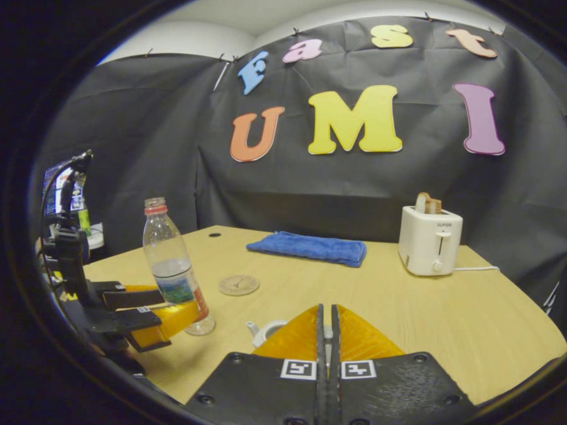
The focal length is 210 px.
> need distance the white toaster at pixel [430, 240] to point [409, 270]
Measured point to point, the white toaster at pixel [430, 240] and point [409, 270] are 109 mm apart.
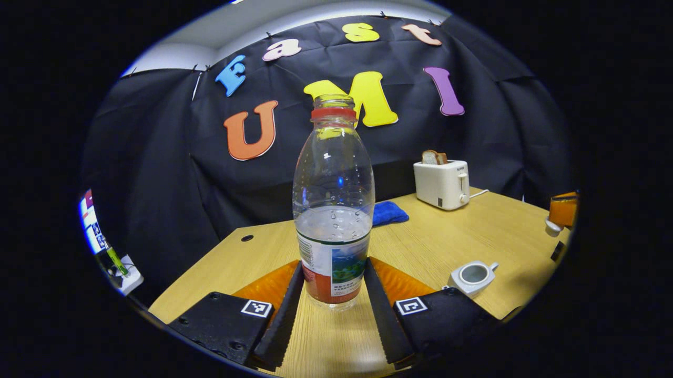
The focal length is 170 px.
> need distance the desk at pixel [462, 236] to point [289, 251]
Measured point to point, the desk at pixel [462, 236] and point [289, 251] are 442 mm apart.
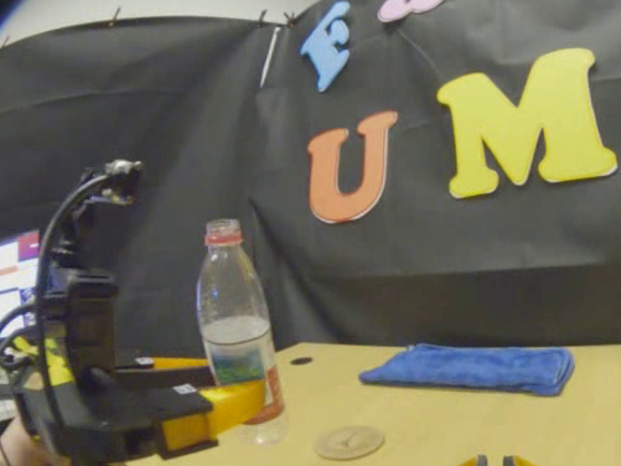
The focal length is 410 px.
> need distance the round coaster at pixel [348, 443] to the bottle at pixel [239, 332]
Measured point to point, the round coaster at pixel [348, 443] and the bottle at pixel [239, 332] are 287 mm apart.
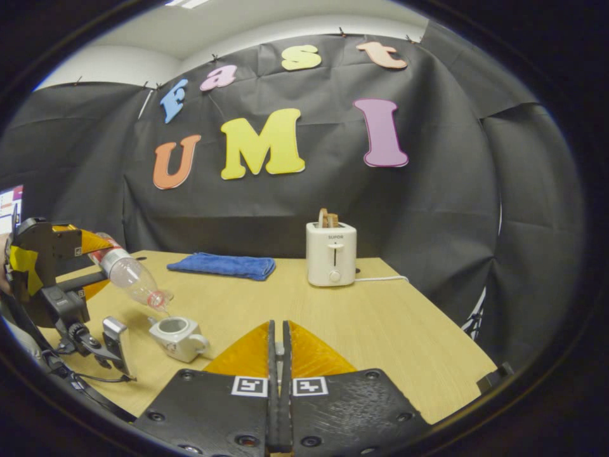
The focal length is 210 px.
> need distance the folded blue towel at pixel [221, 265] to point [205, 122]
Measured point to point, the folded blue towel at pixel [221, 265] and point [205, 122] are 860 mm apart.
